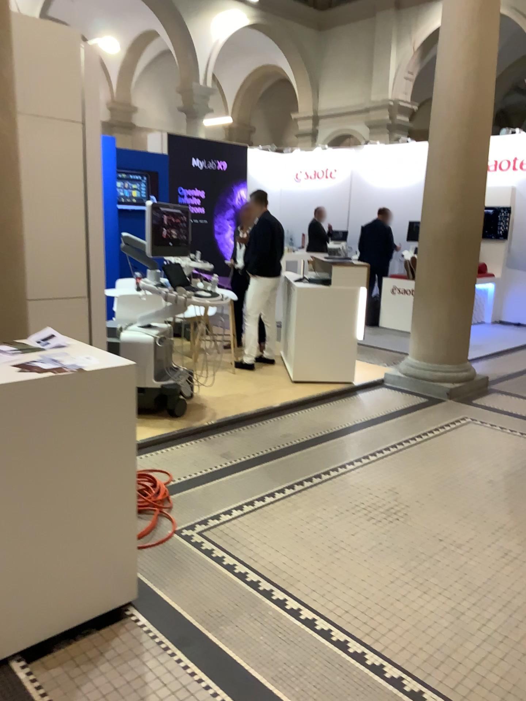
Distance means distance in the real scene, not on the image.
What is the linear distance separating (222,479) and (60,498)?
1.56 metres

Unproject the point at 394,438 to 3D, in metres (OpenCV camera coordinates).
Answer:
(0.95, 0.65, 4.24)

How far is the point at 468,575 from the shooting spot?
102 inches

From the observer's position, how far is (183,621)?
2.23 meters

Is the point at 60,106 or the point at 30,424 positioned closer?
the point at 30,424

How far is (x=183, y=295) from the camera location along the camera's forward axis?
15.0 feet

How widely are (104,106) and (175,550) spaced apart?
2549mm

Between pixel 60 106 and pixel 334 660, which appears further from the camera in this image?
pixel 60 106

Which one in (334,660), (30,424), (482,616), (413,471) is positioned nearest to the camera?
(30,424)

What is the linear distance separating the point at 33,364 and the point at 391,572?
175 centimetres

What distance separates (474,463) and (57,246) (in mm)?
2915

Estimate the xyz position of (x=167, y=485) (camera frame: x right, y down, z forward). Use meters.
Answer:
(-0.56, 0.78, 3.37)

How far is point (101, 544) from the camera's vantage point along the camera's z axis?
2182 mm

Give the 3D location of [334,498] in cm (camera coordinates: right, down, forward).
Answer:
(39, 84, 329)

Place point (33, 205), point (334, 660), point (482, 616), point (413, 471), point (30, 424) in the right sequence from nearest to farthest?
point (30, 424), point (334, 660), point (482, 616), point (33, 205), point (413, 471)

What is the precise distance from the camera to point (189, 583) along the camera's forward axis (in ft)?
8.11

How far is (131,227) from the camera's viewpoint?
4059mm

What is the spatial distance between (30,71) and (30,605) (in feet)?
8.56

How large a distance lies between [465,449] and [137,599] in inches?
102

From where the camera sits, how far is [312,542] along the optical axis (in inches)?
111

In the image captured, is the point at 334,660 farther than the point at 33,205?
No

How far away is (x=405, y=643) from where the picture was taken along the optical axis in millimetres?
2160

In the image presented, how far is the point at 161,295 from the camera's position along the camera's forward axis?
14.6ft
